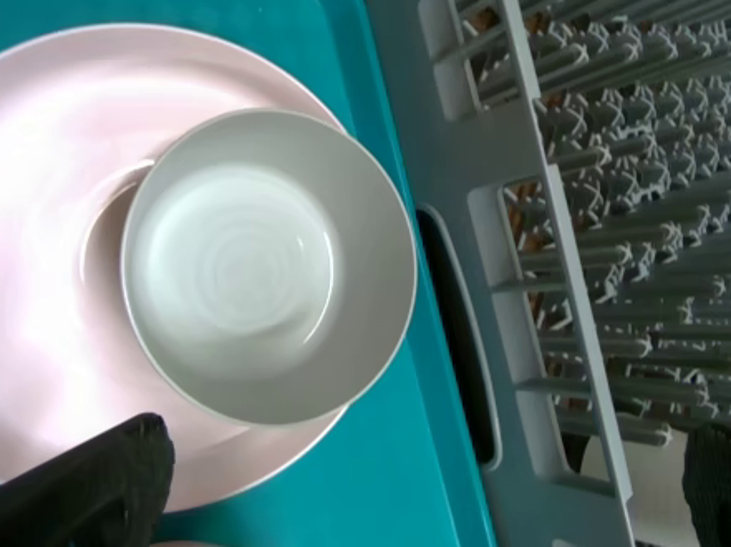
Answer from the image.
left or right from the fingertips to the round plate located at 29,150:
left
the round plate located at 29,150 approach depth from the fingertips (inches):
4.5
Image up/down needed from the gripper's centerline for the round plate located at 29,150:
up
